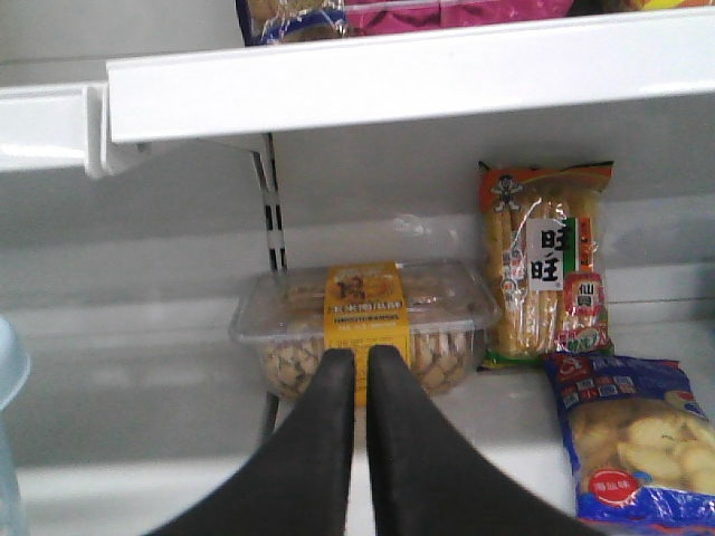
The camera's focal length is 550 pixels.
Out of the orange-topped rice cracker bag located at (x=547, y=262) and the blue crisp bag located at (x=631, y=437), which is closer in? blue crisp bag
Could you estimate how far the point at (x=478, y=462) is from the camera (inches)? 2.9
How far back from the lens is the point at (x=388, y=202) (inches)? 23.4
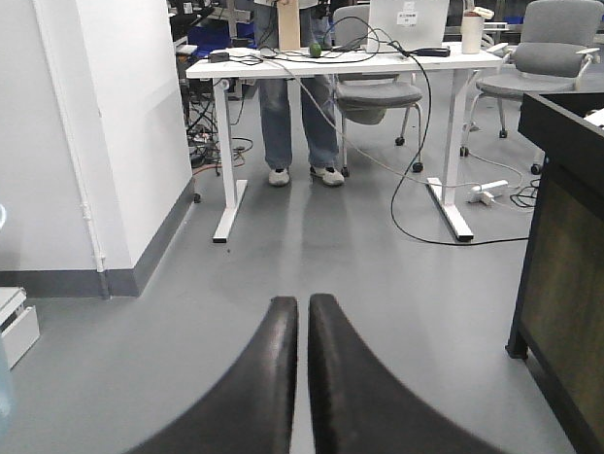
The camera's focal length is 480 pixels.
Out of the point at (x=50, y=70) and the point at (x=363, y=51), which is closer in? point at (x=50, y=70)
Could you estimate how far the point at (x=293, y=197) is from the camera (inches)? 100.2
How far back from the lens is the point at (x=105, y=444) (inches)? 46.5
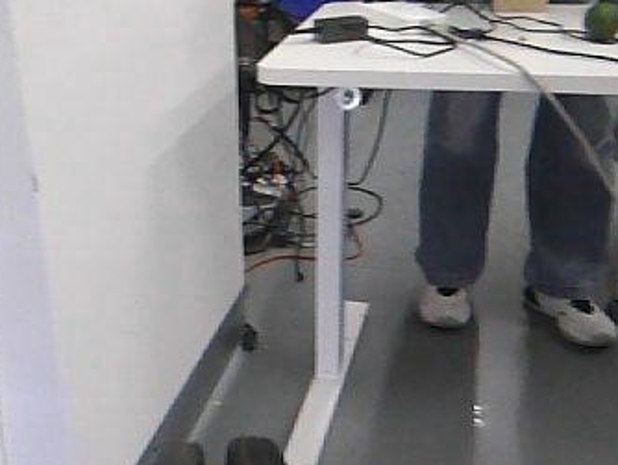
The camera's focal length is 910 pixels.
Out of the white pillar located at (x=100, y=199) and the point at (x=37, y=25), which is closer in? point at (x=37, y=25)
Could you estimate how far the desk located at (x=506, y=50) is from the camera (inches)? 57.4
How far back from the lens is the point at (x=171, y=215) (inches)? 61.3
